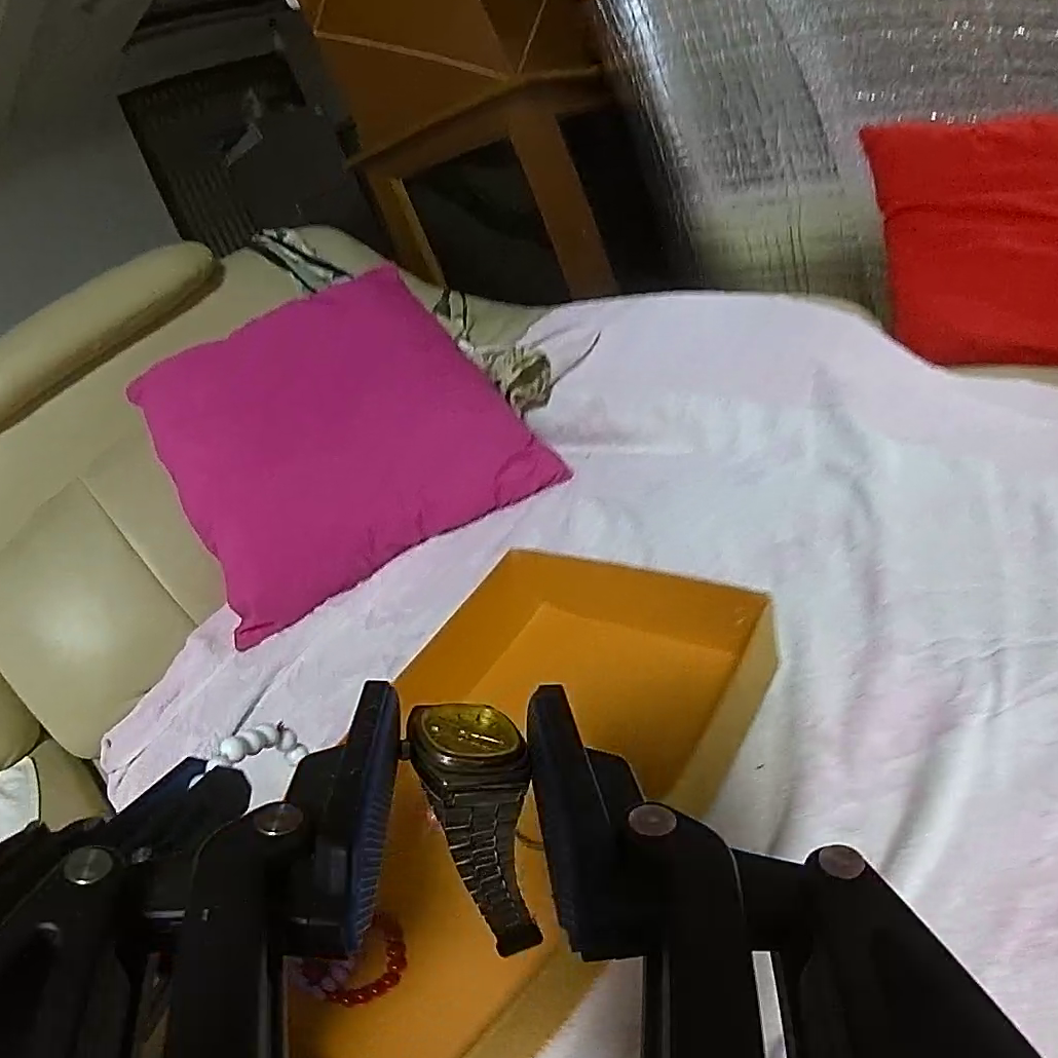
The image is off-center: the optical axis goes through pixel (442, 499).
Input: Suppose the camera sits at the origin with axes x right, y down, z forward. Where, in inches, is the gold-faced watch?
Output: [0.1, 1.6, 4.3]
